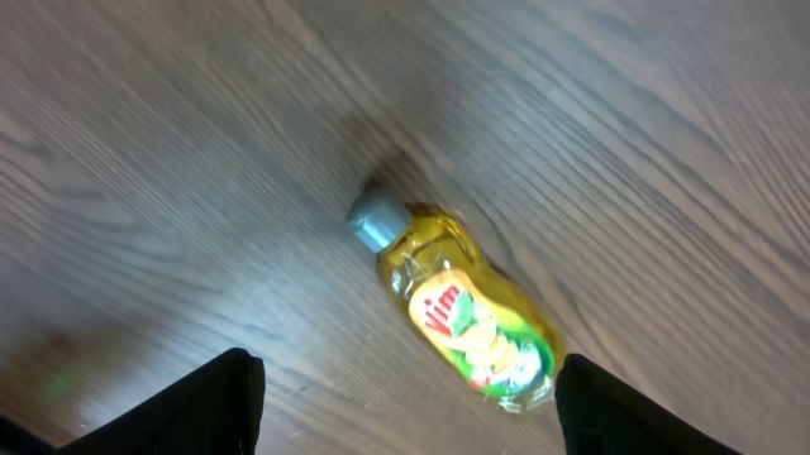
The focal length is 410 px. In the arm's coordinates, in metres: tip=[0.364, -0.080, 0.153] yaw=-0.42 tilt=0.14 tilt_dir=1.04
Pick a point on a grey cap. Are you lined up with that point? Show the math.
Grey cap: at (377, 216)
Going straight down, the gripper lands at: (401, 215)
Gap right in the picture: about -0.012 m
Gap up in the picture: about 0.000 m
Picture right, in the arm's axes = (cos(yaw), sin(yaw)) = (cos(-0.42), sin(-0.42)) = (0.913, -0.408)
Picture up, in the arm's axes = (-sin(yaw), cos(yaw)) = (0.408, 0.913)
Move = gap right * picture right + gap up * picture up = -0.012 * (0.913, -0.408) + 0.000 * (0.408, 0.913) = (-0.011, 0.005) m
Target = tip + move = (0.364, -0.080) + (-0.011, 0.005) = (0.353, -0.075) m
Distance to move = sqrt((-0.011)^2 + 0.005^2) = 0.012 m
Lined up (within 0.02 m)? 0.012 < 0.02, so yes
